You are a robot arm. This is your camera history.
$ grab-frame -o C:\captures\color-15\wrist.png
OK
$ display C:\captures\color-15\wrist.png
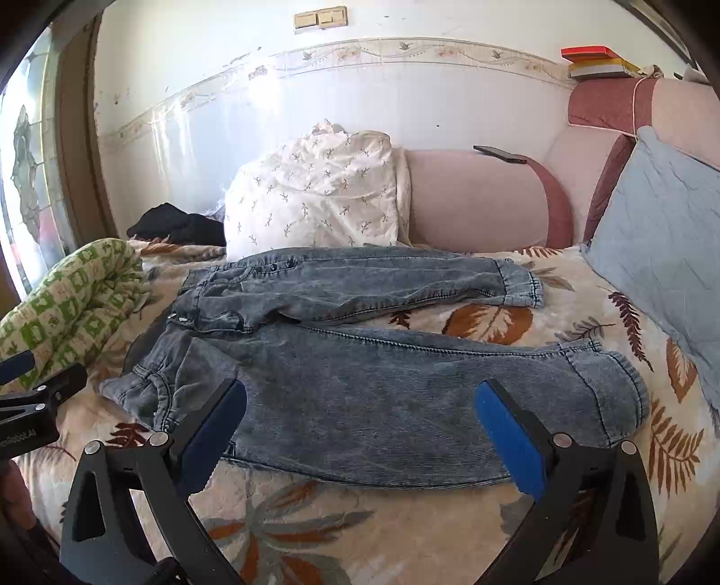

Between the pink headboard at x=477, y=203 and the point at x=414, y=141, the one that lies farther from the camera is the point at x=414, y=141.
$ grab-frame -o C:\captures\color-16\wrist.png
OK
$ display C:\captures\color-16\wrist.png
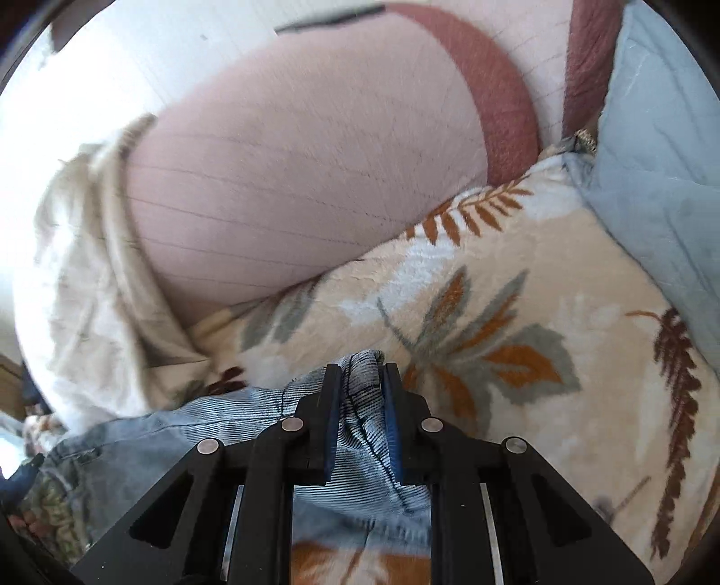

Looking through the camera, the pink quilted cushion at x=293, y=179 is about 8.4 inches away.
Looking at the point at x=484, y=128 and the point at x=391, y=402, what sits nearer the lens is the point at x=391, y=402.
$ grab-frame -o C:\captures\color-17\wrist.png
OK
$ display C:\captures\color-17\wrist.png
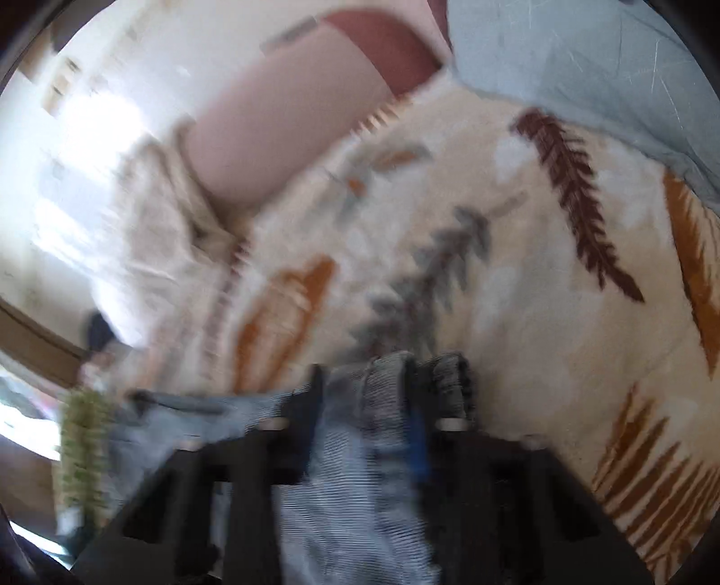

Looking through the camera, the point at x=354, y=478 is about 3.8 inches away.
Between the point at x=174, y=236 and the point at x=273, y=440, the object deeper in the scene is the point at x=174, y=236.
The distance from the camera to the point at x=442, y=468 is 2.7 inches.
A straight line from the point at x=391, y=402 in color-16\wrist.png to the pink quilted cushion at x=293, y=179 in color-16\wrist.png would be 7.6 inches long.
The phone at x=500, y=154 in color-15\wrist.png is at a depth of 23.2 inches.
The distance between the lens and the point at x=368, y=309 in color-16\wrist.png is 9.0 inches.
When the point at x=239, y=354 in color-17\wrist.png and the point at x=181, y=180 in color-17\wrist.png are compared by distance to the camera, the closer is the point at x=239, y=354 in color-17\wrist.png.
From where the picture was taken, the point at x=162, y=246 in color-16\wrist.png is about 8.4 inches away.
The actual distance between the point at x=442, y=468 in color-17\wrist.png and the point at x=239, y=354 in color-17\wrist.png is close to 9.2 inches.
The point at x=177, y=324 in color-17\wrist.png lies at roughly 15.2 inches from the camera.
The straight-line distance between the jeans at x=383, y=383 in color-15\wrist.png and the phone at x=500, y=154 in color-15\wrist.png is 26.4 inches.
